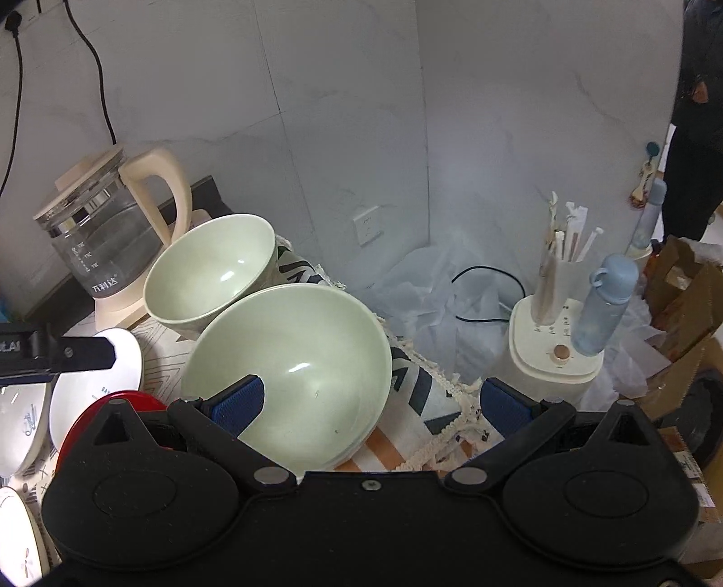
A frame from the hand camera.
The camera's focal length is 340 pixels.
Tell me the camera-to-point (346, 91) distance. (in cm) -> 58.2 centimeters
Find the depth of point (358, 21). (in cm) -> 49.4 centimeters
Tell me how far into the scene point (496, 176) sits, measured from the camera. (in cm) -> 70.4 centimeters
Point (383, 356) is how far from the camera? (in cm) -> 20.1 centimeters
